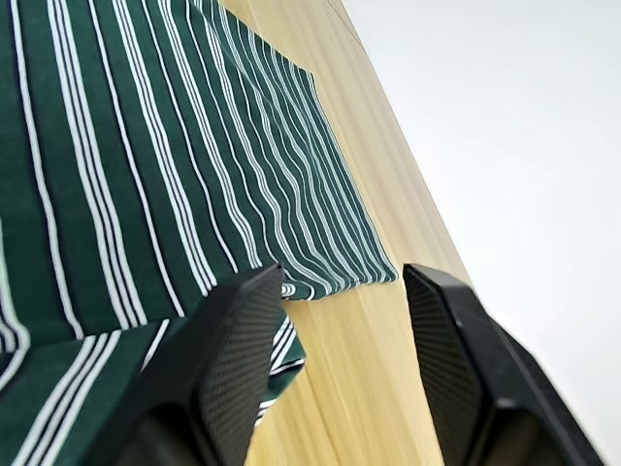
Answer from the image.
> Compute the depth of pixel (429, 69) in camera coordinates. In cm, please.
65.7 centimeters
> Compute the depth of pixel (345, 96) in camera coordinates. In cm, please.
52.9 centimeters
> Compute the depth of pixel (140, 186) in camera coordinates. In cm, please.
15.5 centimeters
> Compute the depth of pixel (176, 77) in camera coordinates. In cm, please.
21.1 centimeters
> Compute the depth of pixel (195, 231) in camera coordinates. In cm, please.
16.9 centimeters
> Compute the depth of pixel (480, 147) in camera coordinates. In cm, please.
61.2 centimeters
